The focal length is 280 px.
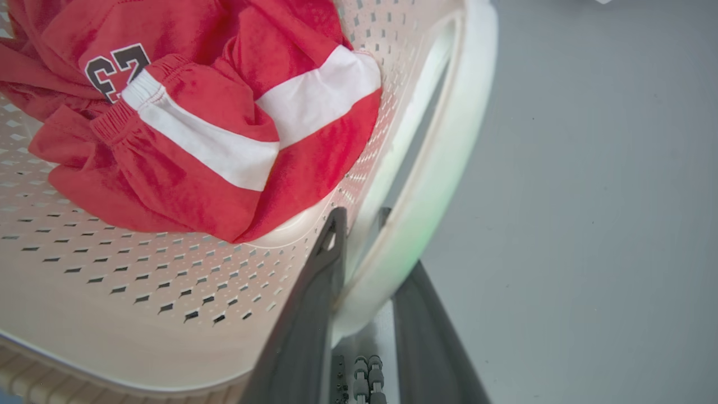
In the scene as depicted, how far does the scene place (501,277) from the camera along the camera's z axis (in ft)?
1.171
